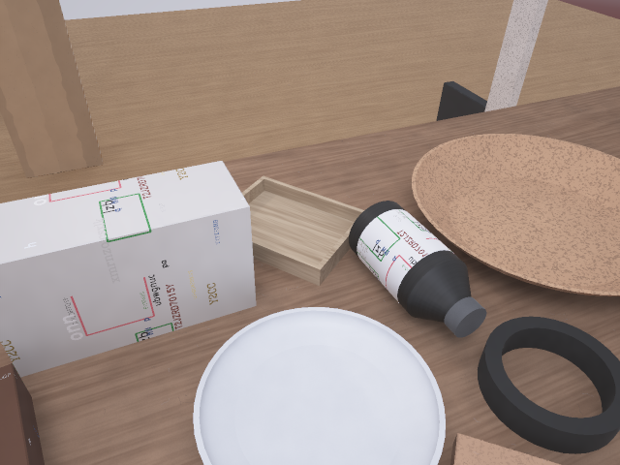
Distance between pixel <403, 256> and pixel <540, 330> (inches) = 4.7
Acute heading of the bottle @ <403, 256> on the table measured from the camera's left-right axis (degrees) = 63
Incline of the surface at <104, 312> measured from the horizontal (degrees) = 90
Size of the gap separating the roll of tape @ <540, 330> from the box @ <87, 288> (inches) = 7.3
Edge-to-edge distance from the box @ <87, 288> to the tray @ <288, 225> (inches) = 0.3
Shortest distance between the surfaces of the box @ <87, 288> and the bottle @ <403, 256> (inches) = 3.9
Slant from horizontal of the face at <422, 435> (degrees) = 25
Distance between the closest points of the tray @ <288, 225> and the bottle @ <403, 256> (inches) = 0.3
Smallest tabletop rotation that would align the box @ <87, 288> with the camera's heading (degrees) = 65
